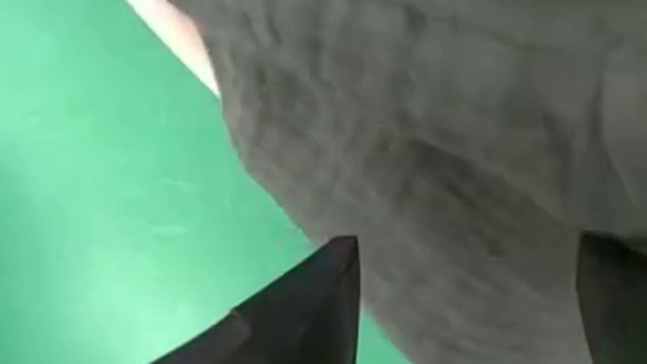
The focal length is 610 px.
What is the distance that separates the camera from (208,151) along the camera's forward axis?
24.9 centimetres

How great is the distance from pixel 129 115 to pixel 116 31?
0.110ft

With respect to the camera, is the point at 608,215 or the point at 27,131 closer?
the point at 608,215

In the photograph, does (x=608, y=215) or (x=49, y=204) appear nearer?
(x=608, y=215)

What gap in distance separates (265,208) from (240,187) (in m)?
0.013

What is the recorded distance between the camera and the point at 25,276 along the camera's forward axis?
297mm

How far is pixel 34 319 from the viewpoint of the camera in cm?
30.0

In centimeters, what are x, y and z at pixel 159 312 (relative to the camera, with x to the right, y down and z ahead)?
(-6.8, 5.5, 27.5)

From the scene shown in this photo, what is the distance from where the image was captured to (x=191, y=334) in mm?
272

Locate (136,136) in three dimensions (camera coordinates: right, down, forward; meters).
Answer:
(-0.074, -0.019, 0.259)

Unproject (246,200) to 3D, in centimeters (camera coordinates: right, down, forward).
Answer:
(-2.9, 0.7, 24.8)

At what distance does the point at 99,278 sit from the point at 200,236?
0.183 feet

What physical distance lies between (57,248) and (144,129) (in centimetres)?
7.3

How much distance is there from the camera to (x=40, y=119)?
27.5cm

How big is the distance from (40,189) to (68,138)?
28 mm

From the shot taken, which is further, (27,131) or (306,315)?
(27,131)

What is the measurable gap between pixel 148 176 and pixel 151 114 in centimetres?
2.6

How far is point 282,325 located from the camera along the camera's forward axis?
0.071 m

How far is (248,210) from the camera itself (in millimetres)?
248

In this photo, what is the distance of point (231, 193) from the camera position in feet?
0.818

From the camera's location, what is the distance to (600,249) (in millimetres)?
94
